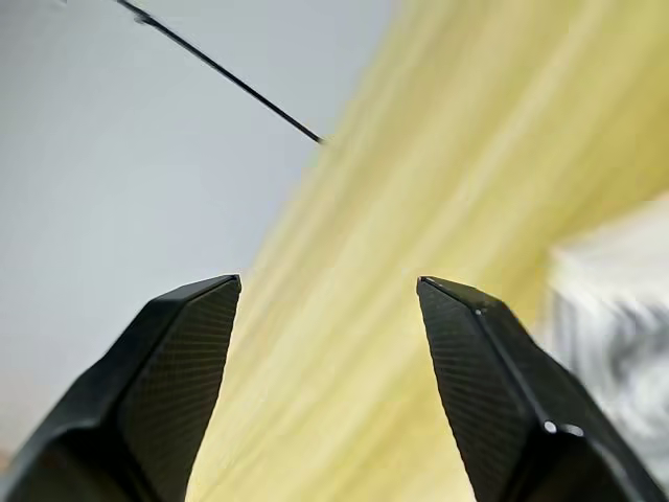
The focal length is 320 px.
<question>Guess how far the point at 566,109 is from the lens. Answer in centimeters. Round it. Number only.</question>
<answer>21</answer>
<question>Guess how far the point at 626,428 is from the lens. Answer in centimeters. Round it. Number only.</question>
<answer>12</answer>
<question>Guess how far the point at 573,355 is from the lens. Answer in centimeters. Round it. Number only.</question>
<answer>15</answer>
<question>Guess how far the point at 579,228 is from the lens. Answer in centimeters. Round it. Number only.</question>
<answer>17</answer>
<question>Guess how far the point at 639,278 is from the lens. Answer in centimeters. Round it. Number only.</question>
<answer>14</answer>
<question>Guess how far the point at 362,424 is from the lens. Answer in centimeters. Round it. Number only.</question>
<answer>24</answer>
